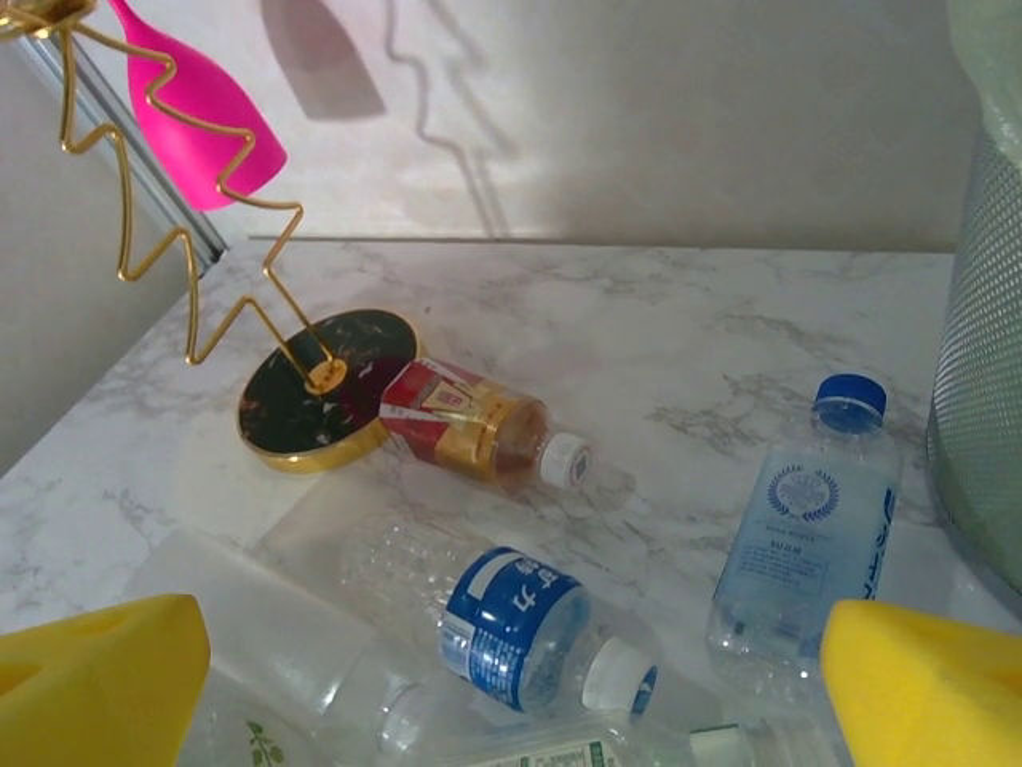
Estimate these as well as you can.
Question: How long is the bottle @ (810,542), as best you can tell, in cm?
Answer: 16.0

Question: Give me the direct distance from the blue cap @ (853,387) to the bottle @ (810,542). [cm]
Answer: 9.9

